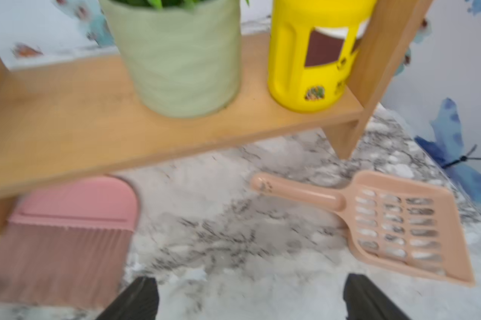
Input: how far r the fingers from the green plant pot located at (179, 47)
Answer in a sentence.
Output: That's about 14.6 centimeters.
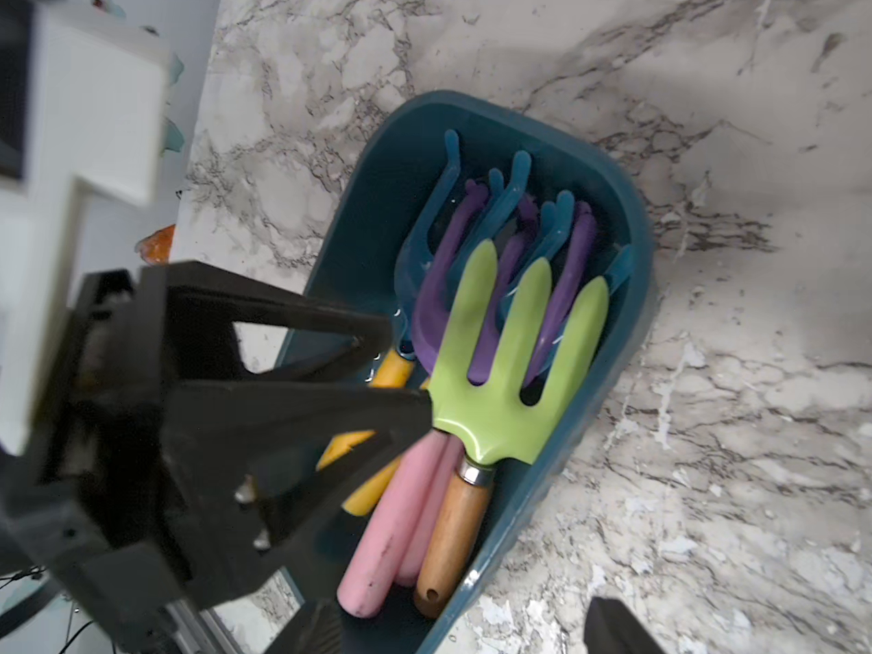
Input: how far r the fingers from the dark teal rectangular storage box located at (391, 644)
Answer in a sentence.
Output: That's about 15.6 centimeters.
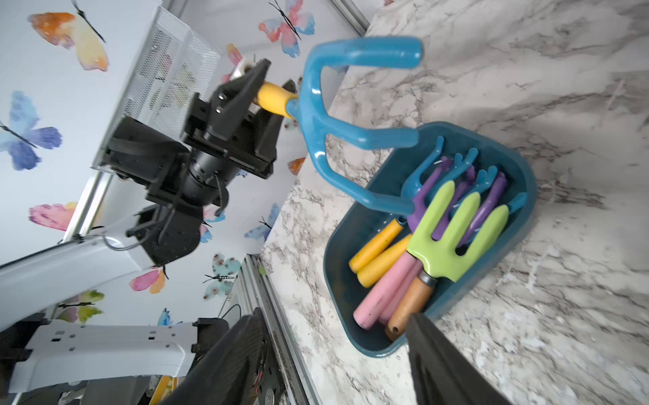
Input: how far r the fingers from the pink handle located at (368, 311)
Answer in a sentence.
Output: That's about 19.7 centimeters.
